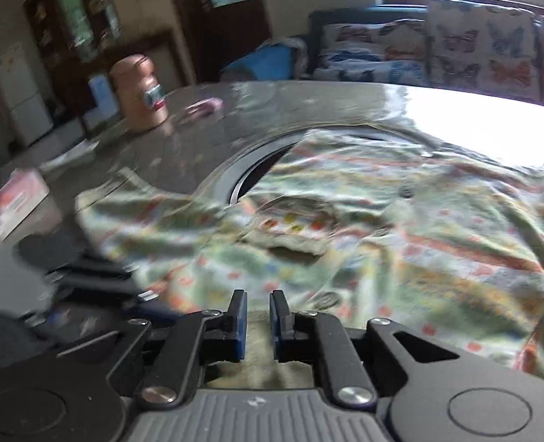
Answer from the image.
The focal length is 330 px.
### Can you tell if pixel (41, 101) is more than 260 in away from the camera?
no

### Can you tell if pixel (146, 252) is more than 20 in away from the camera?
no

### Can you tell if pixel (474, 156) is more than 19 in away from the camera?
no

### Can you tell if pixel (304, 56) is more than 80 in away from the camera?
no

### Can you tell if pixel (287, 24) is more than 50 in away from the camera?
yes

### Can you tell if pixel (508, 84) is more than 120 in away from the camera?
no

